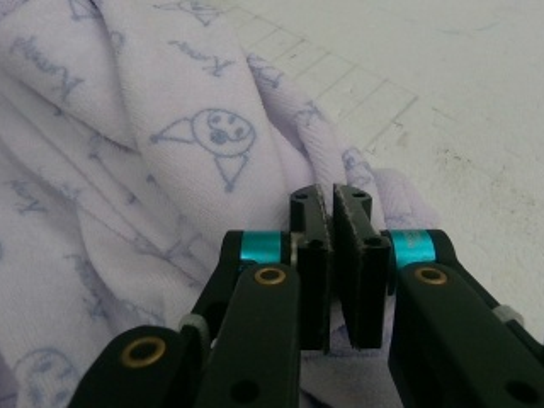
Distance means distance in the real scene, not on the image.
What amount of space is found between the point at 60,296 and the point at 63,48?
2.89 inches

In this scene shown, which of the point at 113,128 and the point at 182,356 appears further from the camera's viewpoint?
the point at 113,128

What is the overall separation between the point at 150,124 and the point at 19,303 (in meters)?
0.063

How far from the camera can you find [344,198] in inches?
3.71

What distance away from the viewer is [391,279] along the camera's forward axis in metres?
0.078

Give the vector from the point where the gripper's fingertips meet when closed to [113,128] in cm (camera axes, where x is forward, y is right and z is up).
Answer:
(0.3, -6.2, 3.0)

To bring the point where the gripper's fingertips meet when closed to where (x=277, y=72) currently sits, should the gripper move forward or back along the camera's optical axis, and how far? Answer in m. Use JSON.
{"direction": "forward", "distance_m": 0.026}

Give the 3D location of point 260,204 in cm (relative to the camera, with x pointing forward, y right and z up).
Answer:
(10.3, -0.3, 0.0)

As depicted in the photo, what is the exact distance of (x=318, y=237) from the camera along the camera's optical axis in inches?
3.19

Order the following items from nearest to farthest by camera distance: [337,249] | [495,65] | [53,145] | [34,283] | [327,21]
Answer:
[337,249] → [34,283] → [53,145] → [495,65] → [327,21]

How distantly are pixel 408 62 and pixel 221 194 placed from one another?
0.159m

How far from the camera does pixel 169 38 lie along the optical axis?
11.8 cm

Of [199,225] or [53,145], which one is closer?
[199,225]

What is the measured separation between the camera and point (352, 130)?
178mm

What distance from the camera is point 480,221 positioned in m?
0.147

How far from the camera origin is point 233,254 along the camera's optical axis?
82 mm

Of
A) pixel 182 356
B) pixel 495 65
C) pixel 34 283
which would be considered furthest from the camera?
pixel 495 65

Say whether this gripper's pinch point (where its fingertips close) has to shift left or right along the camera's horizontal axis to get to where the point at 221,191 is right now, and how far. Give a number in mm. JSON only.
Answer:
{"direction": "left", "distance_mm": 27}

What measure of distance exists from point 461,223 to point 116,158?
0.434 feet

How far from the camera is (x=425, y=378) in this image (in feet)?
0.197

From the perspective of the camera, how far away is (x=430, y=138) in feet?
0.566

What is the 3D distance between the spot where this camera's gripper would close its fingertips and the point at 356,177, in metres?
0.023

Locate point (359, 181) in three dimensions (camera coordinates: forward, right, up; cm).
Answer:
(12.0, 2.9, 0.8)

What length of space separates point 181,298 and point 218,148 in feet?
0.138

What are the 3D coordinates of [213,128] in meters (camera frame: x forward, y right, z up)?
(0.101, -0.016, 0.021)

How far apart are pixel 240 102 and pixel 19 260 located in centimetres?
8.5
